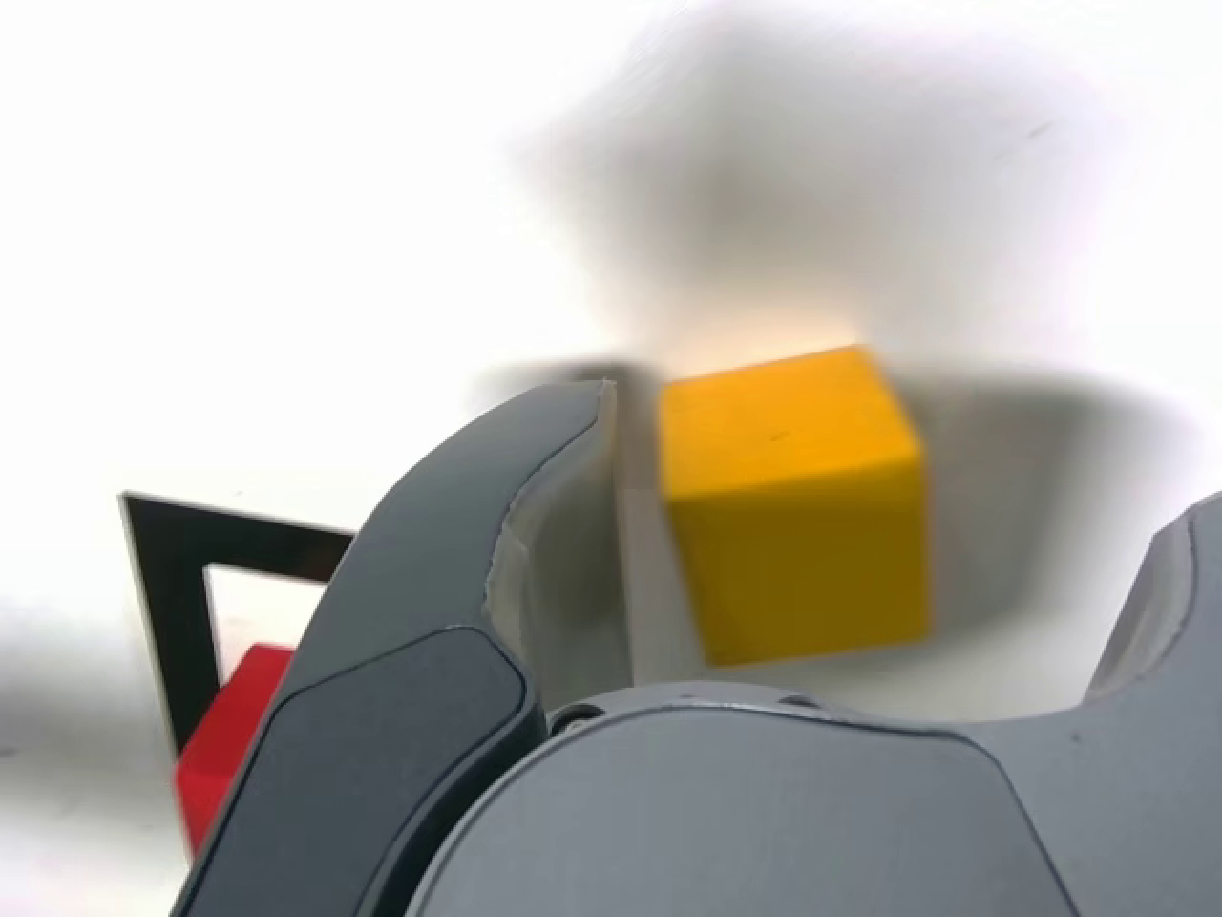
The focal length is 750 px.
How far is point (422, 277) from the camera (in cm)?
14.3
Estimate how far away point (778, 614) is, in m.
0.123
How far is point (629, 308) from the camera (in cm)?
14.4
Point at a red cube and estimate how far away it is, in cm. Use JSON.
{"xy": [230, 738], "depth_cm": 17.2}
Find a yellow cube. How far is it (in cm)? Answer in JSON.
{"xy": [791, 499], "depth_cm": 11.3}
